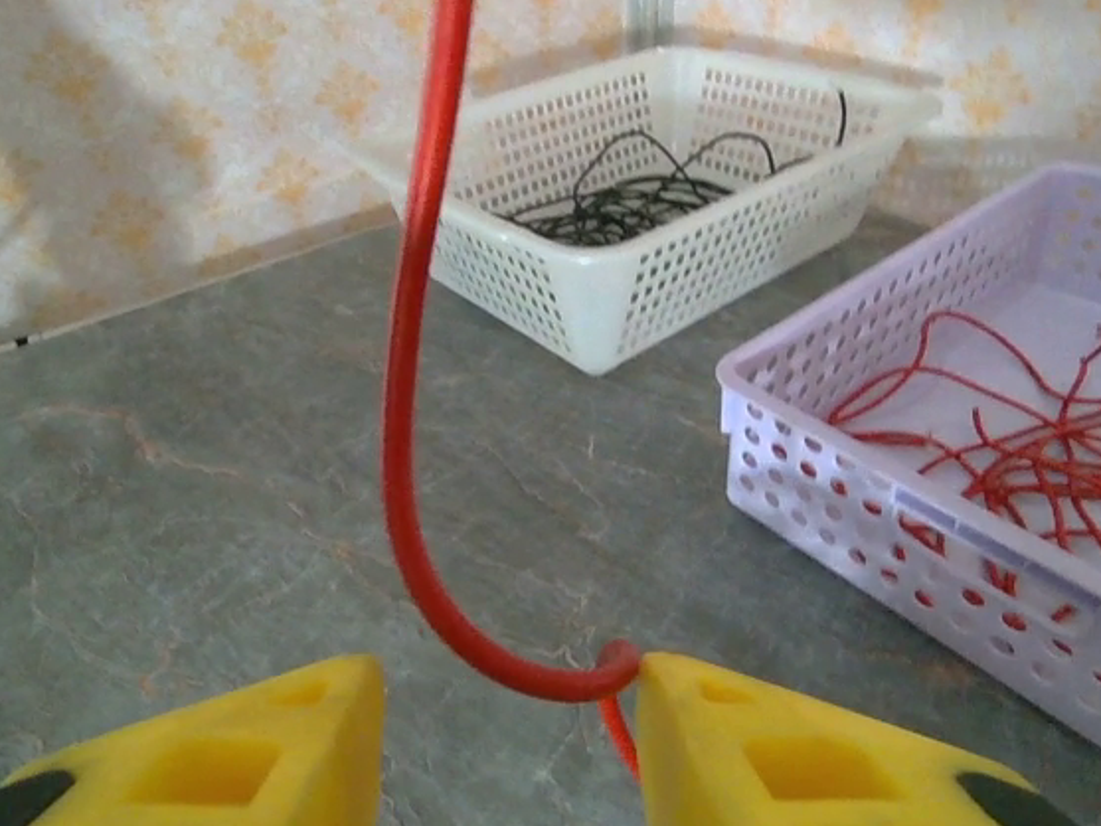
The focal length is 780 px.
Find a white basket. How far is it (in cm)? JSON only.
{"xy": [595, 307], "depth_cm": 42.0}
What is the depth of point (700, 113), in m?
0.677
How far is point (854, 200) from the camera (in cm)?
53.9
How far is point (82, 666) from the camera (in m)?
0.338
